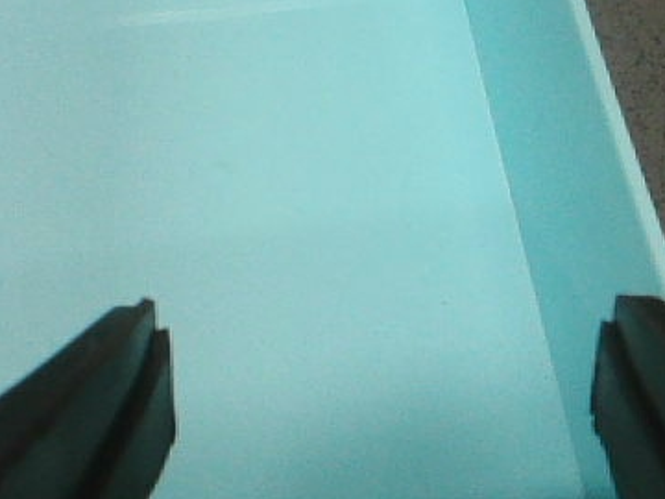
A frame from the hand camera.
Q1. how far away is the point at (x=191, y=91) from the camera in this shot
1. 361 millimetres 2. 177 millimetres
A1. 1.

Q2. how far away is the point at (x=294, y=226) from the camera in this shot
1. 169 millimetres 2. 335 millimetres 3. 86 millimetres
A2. 2.

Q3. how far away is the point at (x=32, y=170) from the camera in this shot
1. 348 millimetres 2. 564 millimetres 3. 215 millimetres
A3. 1.

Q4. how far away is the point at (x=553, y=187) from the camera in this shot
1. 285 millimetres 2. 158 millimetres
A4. 1.

